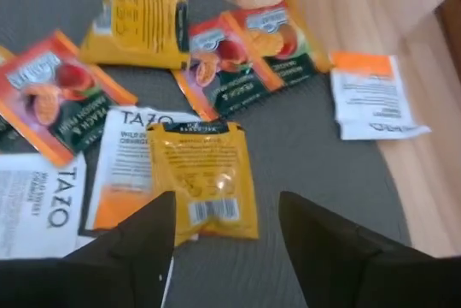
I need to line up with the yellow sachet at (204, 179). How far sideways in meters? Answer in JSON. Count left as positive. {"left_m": 0.011}
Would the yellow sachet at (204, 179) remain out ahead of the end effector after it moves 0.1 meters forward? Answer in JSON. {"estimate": false}
